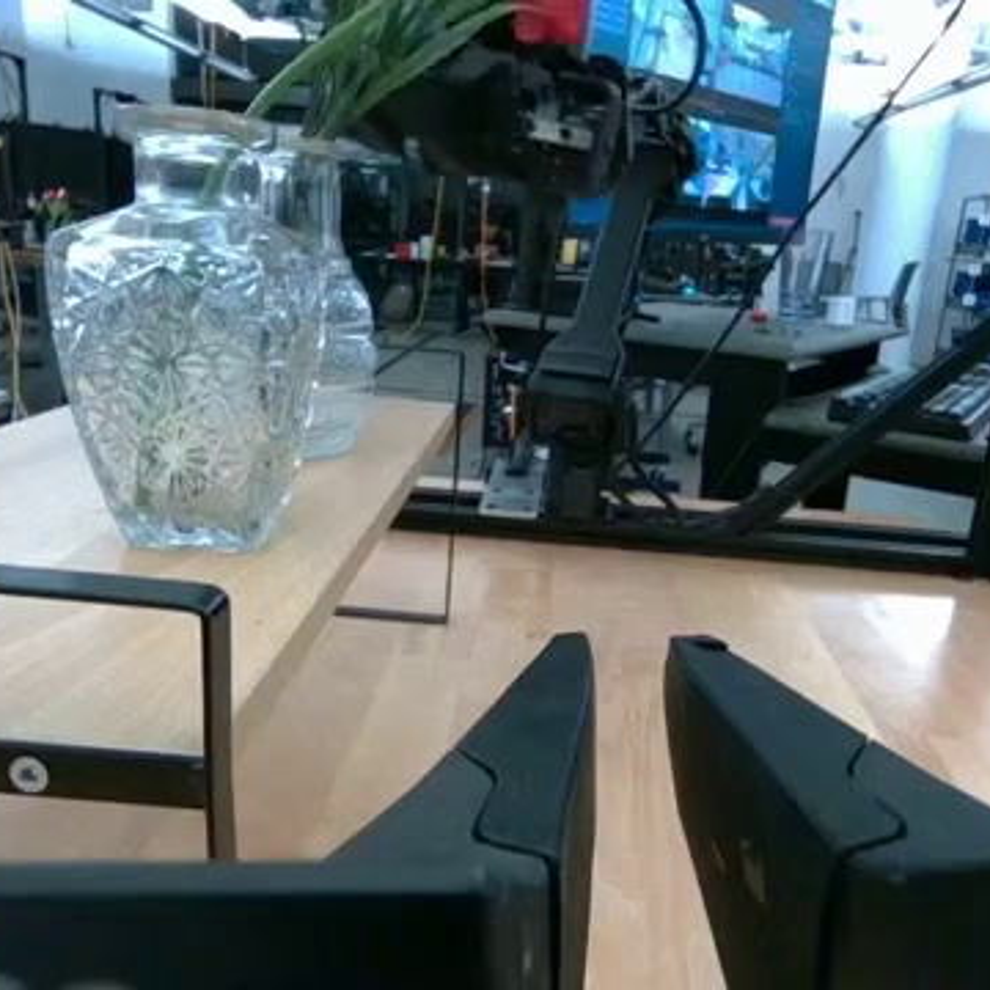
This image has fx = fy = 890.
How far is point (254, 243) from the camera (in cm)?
25.4
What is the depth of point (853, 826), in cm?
6.1
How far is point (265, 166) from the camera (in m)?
0.266
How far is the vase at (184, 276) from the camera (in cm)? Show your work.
True span ≈ 12.9 cm
Edge pixels: (184, 108), (184, 545)
Apparent span = 545 - 108 = 437 px
Depth = focal length × true span / apparent span = 890 × 12.9 / 437 = 26.3 cm
